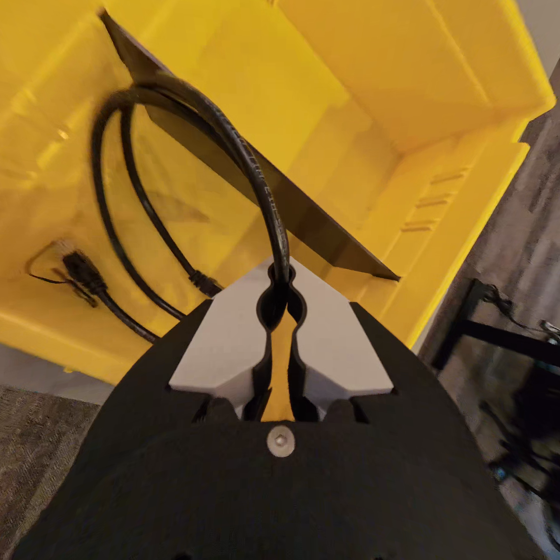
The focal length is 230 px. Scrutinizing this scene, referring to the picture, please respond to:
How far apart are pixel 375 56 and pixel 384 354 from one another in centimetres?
21.9

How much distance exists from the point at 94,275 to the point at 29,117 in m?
0.094

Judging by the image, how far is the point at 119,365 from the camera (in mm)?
135

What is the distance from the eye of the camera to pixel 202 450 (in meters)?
0.048

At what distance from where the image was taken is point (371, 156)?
22.6 cm

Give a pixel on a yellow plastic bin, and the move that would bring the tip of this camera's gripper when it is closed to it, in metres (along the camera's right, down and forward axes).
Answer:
[379, 91], offset (0.082, -0.142, 0.043)

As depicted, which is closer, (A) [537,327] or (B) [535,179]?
(B) [535,179]

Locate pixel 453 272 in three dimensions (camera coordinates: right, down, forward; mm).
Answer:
(104, -4, 140)

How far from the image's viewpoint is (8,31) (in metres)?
0.073

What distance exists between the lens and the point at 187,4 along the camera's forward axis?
0.128m

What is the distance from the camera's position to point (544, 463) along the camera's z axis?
5.227ft

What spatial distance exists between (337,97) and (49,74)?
200 mm

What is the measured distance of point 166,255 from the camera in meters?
0.181

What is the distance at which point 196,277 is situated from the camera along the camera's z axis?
18.2 centimetres

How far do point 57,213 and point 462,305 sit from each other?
1.682 meters

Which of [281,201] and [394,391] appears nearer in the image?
[394,391]

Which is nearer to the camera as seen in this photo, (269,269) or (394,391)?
(394,391)

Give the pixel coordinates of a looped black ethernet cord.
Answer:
[257,171]

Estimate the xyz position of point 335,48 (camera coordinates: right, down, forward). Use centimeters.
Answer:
(4.4, -18.2, 18.4)
